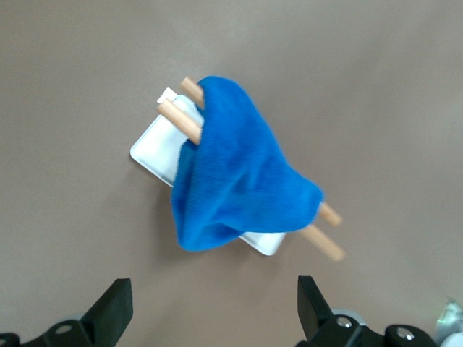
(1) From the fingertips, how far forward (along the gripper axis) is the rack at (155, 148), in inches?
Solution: 7.8 in
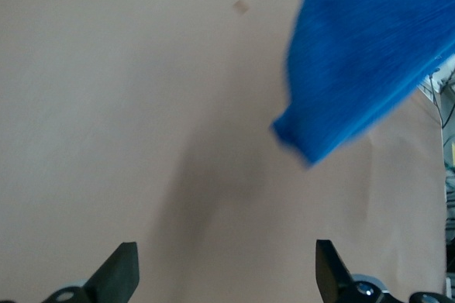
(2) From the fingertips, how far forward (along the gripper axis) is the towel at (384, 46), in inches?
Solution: 2.4 in
